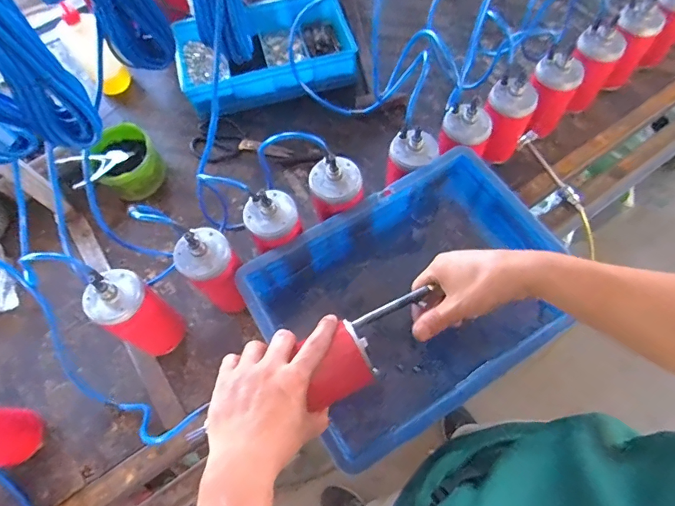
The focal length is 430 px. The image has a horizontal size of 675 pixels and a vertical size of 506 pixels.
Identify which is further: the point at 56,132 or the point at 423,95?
the point at 423,95

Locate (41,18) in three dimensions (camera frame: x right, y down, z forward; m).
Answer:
(-0.523, -0.415, 0.755)

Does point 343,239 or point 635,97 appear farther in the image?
point 635,97

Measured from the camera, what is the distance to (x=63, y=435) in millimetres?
645

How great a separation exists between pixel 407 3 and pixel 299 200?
0.59 meters

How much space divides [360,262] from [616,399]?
1104 mm

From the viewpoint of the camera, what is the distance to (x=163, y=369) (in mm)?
676

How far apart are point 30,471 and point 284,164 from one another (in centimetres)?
63.9

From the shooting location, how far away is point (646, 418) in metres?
1.25

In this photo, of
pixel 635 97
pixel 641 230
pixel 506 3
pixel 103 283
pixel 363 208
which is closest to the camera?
pixel 103 283

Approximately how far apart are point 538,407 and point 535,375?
0.332 ft

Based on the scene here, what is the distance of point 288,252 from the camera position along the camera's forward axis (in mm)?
608

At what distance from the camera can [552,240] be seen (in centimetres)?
59.0

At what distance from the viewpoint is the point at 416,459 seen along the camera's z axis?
1.23 metres

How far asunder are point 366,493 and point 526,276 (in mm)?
1050

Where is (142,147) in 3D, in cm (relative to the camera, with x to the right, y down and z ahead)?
(-35.3, -19.1, 77.6)

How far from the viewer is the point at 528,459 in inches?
15.47

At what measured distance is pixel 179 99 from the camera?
0.88m

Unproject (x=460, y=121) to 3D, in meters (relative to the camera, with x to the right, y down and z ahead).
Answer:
(0.194, -0.207, 0.671)

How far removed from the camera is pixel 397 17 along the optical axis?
0.99 m

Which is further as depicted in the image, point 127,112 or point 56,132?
point 127,112

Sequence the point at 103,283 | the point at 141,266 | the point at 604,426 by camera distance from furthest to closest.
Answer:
the point at 141,266, the point at 103,283, the point at 604,426

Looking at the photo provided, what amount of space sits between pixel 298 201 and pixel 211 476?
51.2 cm
